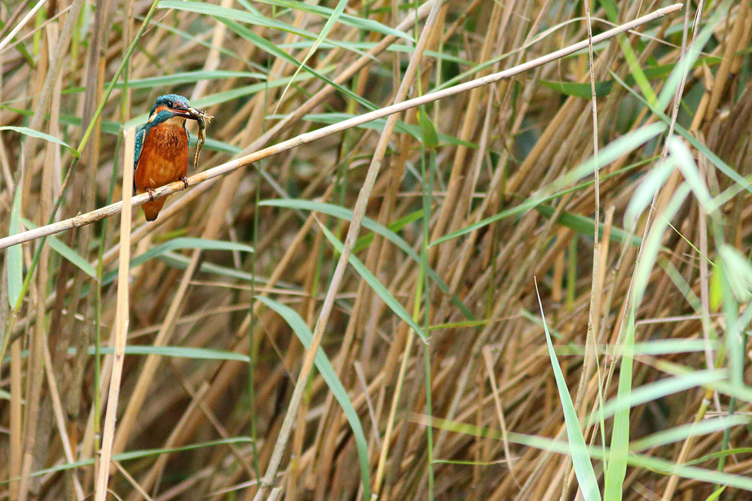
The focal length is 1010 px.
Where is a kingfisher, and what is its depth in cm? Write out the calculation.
Position in the image: (162, 150)
Edges: (147, 219), (175, 94)
Size in pixels = √((175 - 147)² + (219 - 94)²) = 128 px
Physical size ≈ 13.7 cm
Depth = focal length × physical size / size in pixels = 1010 × 13.7 / 128 = 108.1 cm
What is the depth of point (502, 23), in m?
1.110
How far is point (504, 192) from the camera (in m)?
1.172
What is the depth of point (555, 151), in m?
1.153
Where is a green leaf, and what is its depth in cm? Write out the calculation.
Position in the image: (332, 386)
Edges: (260, 296), (370, 497)
Size in pixels = √((370 - 260)² + (497 - 296)²) = 229 px
Physical size ≈ 23.4 cm
Depth = focal length × physical size / size in pixels = 1010 × 23.4 / 229 = 103.2 cm
